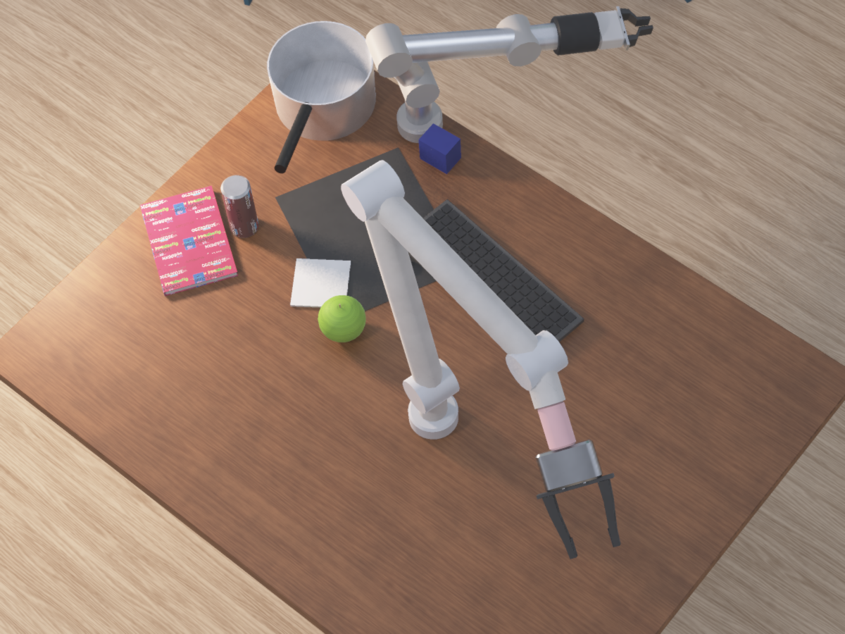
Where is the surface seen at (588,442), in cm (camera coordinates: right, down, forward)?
(25.3, 19.1, 280.8)

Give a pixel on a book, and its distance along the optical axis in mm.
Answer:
(188, 240), 3390 mm

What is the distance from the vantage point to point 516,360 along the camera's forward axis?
2.795m

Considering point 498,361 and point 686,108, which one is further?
point 686,108

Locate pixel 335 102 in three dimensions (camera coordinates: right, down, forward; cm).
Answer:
(-16.1, -39.7, 341.1)

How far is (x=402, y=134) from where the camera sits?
3.493m

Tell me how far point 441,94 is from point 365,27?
29.8cm

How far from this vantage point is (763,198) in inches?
174.25

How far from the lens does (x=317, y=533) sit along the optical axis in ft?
10.143

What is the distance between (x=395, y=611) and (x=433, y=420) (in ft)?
1.109

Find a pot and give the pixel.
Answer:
[320,83]

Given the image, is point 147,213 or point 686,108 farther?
point 686,108

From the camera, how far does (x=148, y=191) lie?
4519 mm

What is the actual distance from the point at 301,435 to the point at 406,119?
67.4cm

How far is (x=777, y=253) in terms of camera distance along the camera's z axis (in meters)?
4.345

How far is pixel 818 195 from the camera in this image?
14.511 feet

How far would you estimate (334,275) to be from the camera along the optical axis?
334.6 cm

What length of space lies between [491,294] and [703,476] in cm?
57.5

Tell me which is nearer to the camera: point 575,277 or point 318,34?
point 575,277
